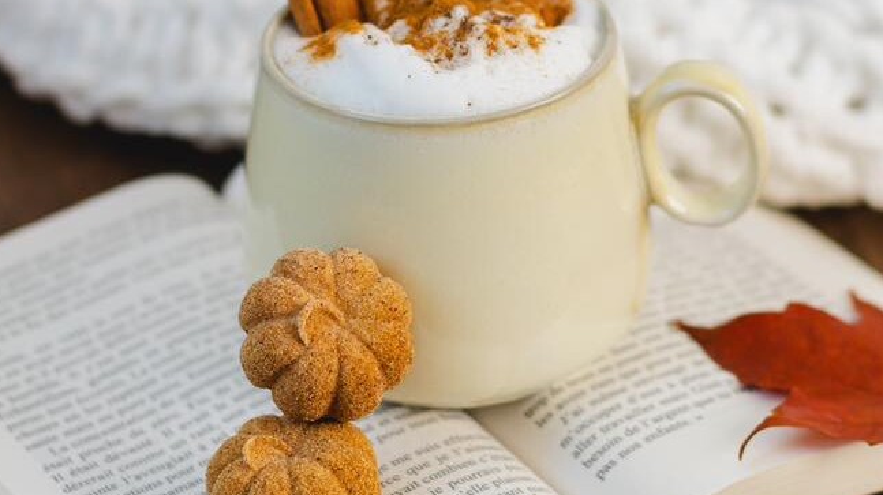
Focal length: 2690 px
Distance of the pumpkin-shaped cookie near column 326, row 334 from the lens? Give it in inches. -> 23.8 in
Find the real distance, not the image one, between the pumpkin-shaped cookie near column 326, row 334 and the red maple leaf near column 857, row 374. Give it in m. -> 0.138 m
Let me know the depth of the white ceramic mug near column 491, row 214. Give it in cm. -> 62.5 cm
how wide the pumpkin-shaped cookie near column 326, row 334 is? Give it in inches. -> 1.6 in
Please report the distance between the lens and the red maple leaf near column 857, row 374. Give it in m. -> 0.656 m
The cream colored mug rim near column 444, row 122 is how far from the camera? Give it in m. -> 0.615 m
